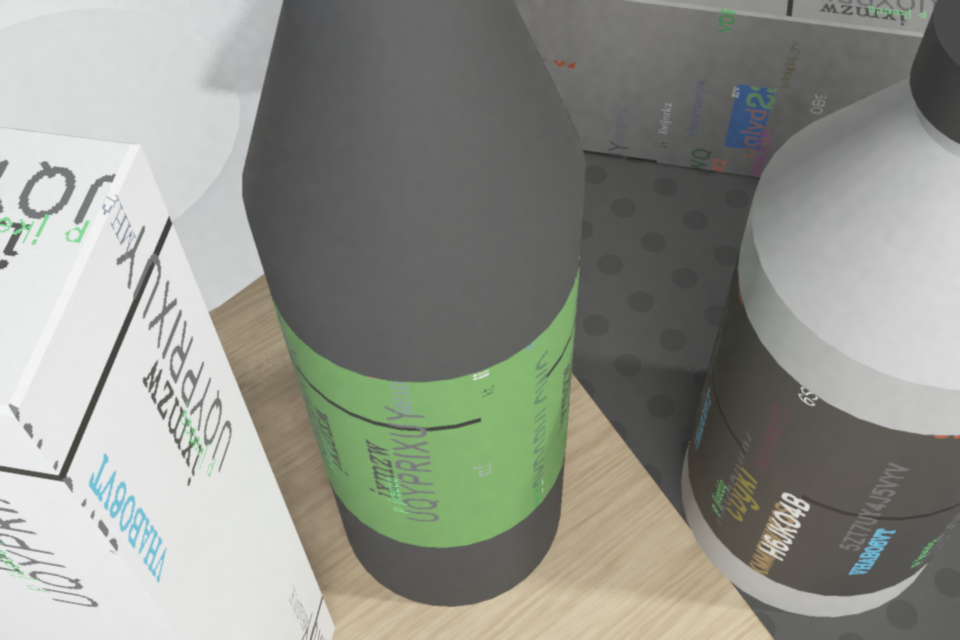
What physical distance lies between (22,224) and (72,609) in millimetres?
74

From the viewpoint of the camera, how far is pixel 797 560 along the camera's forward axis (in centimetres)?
27.2

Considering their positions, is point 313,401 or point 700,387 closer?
point 313,401

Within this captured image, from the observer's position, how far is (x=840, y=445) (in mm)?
225

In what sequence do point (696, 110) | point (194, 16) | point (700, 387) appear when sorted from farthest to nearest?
point (194, 16) → point (696, 110) → point (700, 387)

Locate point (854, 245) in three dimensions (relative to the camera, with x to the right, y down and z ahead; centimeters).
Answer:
(6.4, -1.3, 19.9)

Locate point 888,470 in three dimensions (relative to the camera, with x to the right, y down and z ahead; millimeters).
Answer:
(80, 30, 227)

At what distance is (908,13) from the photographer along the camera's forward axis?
1.051ft

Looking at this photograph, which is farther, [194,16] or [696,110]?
[194,16]

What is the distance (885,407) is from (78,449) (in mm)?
141

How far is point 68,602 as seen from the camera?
0.590 feet

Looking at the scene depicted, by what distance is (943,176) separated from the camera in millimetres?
187

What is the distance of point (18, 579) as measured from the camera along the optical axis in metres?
0.174

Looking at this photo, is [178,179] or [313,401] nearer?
[313,401]

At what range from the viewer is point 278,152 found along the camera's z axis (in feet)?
0.589

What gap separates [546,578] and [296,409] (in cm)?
8.7

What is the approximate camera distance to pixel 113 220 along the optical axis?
0.140 metres

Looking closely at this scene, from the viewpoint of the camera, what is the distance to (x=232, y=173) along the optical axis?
0.376 meters

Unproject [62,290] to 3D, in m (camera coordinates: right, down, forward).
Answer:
(-0.048, -0.003, 0.132)

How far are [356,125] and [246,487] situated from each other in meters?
0.075

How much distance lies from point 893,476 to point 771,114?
0.155 metres

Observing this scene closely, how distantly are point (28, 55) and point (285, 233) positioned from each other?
27.2 centimetres

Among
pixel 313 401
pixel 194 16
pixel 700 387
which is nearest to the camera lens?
pixel 313 401
